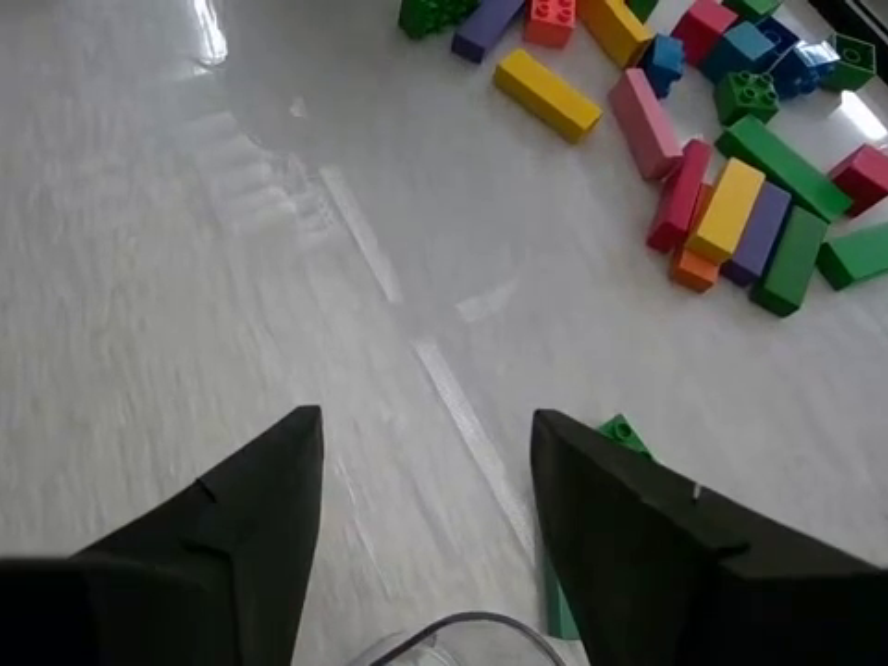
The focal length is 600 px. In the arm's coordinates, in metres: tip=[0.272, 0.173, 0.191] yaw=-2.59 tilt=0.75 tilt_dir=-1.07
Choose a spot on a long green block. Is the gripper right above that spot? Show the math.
Long green block: pixel (777, 293)
Spot straight below the gripper: (378, 525)
Gap right in the image ≈ 0.239 m
Gap up in the image ≈ 0.134 m
Image right, in the arm's axes = (cos(yaw), sin(yaw)) = (cos(-2.59), sin(-2.59)) = (-0.852, -0.524)
Image up, in the arm's axes = (-sin(yaw), cos(yaw)) = (0.524, -0.852)
Move = gap right × image right + gap up × image up = 0.239 × (-0.852, -0.524) + 0.134 × (0.524, -0.852) = (-0.133, -0.239) m
Goal = tip + move = (0.272, 0.173) + (-0.133, -0.239) = (0.139, -0.066) m
Length of the move = √((-0.133)² + (-0.239)²) = 0.274 m
Lined up (within 0.02 m)? 0.274 ≥ 0.02, so no
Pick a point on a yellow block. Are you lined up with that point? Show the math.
Yellow block: pixel (531, 84)
Spot straight below the gripper: (378, 525)
Gap right in the image ≈ 0.102 m
Gap up in the image ≈ 0.285 m
Image right, in the arm's axes = (cos(yaw), sin(yaw)) = (cos(-2.59), sin(-2.59)) = (-0.852, -0.524)
Image up, in the arm's axes = (-sin(yaw), cos(yaw)) = (0.524, -0.852)
Move = gap right × image right + gap up × image up = 0.102 × (-0.852, -0.524) + 0.285 × (0.524, -0.852) = (0.062, -0.296) m
Goal = tip + move = (0.272, 0.173) + (0.062, -0.296) = (0.334, -0.123) m
Length of the move = √(0.062² + (-0.296)²) = 0.302 m
Lined up (within 0.02 m)? 0.302 ≥ 0.02, so no
